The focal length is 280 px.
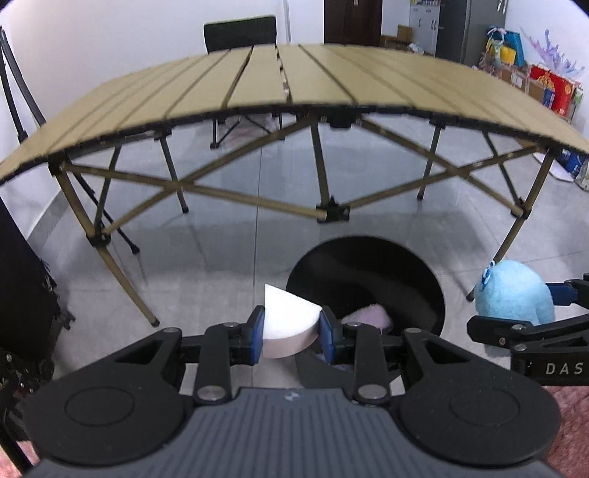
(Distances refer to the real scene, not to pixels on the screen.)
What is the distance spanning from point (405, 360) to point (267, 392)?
0.055 m

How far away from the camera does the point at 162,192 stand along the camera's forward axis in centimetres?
34.4

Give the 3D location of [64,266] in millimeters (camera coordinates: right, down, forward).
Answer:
(-821, 73, 731)

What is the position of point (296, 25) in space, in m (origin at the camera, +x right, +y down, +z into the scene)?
(0.019, -1.428, 1.352)

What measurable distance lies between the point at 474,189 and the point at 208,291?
1.079 meters

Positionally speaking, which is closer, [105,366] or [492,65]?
[105,366]

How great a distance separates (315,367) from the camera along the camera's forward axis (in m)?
0.332

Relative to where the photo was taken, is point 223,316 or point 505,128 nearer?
point 505,128

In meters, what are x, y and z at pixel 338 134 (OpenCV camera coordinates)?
(0.220, -0.546, 1.247)

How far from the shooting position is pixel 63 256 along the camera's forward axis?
2.510 ft

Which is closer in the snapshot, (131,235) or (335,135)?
(131,235)

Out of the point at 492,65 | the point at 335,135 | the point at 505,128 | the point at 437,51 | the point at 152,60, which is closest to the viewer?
the point at 505,128

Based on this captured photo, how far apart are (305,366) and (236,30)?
55.95 inches

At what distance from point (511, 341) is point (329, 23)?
4264mm

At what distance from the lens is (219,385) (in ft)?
0.209

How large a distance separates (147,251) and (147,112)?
2.083 feet

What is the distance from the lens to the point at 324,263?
43.1 cm

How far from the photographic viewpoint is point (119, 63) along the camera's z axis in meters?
1.348

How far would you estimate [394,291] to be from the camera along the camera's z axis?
1.486 feet

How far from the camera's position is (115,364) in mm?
62

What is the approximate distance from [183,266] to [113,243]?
1.061 feet

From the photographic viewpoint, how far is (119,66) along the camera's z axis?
1369 mm

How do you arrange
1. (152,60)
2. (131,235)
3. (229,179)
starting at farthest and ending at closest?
(152,60)
(229,179)
(131,235)
